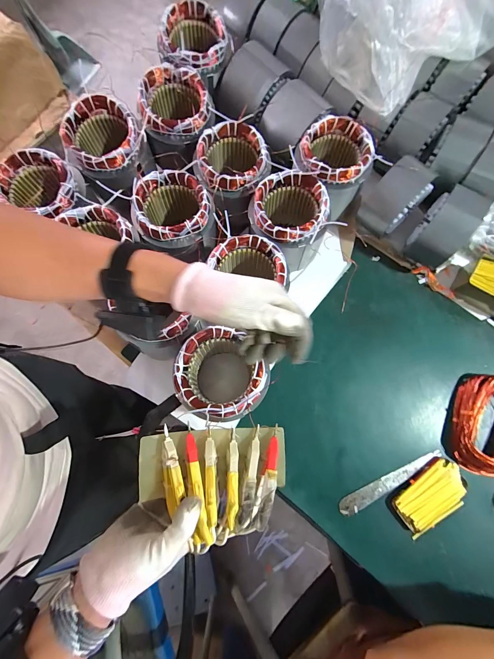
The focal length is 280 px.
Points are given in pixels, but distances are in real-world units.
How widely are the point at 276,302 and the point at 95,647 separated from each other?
0.369m

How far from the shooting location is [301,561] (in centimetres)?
120.2

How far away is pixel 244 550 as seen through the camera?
1.254 metres

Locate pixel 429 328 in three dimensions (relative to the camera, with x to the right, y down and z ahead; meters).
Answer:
(0.400, -0.002, 0.607)

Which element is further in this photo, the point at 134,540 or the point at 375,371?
the point at 375,371

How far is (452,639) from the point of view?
39.6 centimetres

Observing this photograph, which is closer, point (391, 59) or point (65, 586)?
point (65, 586)

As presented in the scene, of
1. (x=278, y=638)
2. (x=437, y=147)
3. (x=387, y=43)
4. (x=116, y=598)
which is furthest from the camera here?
(x=278, y=638)

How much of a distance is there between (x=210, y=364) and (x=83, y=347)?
3.184ft

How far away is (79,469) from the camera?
545 millimetres

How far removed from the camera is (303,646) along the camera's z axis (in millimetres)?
649

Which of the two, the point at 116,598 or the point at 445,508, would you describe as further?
the point at 445,508

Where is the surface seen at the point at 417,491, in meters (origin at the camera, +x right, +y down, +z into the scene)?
(0.324, 0.308, 0.526)

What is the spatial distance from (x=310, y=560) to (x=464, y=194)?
1427mm

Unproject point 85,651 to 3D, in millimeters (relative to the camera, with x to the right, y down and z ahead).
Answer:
(-147, 294, 252)

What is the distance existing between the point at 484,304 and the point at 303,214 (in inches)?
18.06

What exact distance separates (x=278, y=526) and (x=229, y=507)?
1249 millimetres

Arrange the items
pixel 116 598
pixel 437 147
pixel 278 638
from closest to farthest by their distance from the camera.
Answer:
pixel 116 598 → pixel 437 147 → pixel 278 638

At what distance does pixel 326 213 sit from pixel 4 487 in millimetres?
583

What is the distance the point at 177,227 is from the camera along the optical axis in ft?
1.629

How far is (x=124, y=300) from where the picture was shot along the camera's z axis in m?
0.301

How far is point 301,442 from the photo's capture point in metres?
0.563

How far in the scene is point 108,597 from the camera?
260 mm
